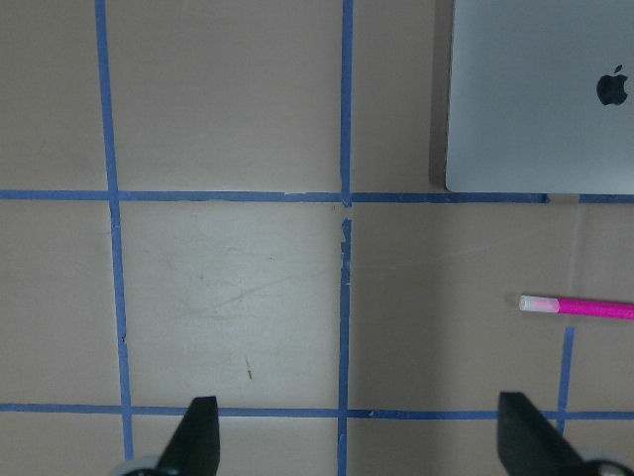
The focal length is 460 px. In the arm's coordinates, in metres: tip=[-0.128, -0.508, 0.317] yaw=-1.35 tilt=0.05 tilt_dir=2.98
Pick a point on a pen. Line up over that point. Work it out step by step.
Pen: pixel (579, 307)
Where the gripper would land: (338, 247)
Gap right in the picture ≈ 0.248 m
Gap up in the picture ≈ -0.064 m
Picture right, in the arm's axes = (cos(yaw), sin(yaw)) = (cos(-1.35), sin(-1.35)) = (0.219, -0.976)
Picture up, in the arm's axes = (-sin(yaw), cos(yaw)) = (0.976, 0.219)
Move = gap right · picture right + gap up · picture up = 0.248 · (0.219, -0.976) + (-0.064) · (0.976, 0.219) = (-0.008, -0.256) m
New position = tip + move = (-0.128, -0.508) + (-0.008, -0.256) = (-0.136, -0.764) m
Distance to move = √((-0.008)² + (-0.256)²) = 0.256 m
Already lined up (within 0.02 m)? 0.256 ≥ 0.02, so no
